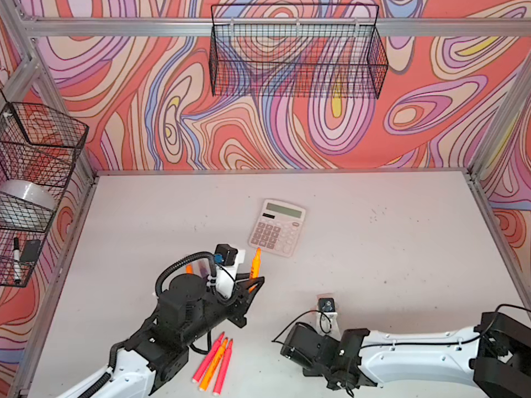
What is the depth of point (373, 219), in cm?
113.2
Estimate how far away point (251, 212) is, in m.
1.114
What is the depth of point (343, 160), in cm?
126.2
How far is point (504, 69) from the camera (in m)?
1.044
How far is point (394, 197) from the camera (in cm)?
118.4
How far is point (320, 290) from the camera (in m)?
0.975
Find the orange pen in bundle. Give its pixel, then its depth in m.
(219, 352), 0.869 m
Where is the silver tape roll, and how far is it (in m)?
(19, 205), 0.709 m
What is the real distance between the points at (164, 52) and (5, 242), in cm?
56.2
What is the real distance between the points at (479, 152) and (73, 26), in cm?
117.1
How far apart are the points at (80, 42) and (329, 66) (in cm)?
61.2
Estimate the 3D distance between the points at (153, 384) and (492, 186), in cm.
110.9
